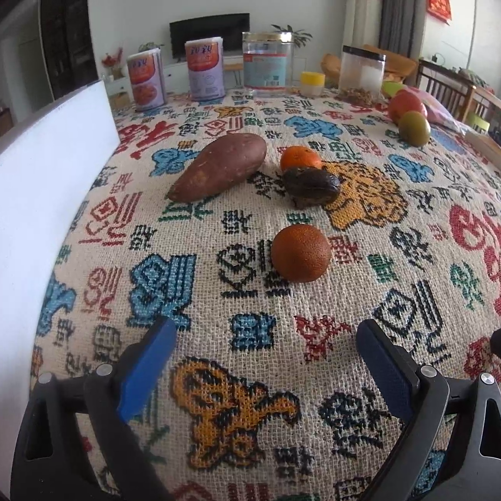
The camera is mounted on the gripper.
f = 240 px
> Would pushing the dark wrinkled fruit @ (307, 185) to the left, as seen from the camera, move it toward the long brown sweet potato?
yes
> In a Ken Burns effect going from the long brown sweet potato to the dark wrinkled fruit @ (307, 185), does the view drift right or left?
right
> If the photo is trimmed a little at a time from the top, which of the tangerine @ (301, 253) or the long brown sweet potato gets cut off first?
the long brown sweet potato
